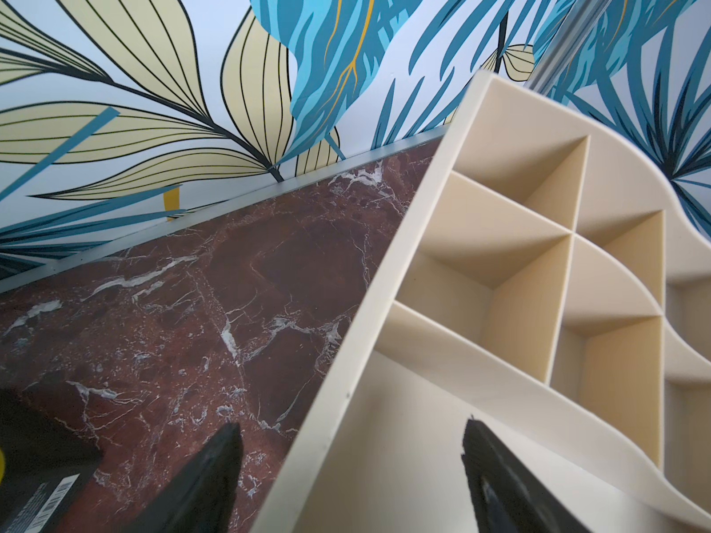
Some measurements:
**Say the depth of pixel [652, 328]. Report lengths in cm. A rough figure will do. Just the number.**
14

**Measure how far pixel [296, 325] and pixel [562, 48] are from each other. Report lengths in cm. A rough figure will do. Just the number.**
64

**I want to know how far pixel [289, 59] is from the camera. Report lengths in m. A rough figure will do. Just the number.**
0.33

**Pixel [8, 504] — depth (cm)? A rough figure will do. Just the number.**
19

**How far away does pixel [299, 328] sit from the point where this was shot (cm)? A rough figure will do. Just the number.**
36

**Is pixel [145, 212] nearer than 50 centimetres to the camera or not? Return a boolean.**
True

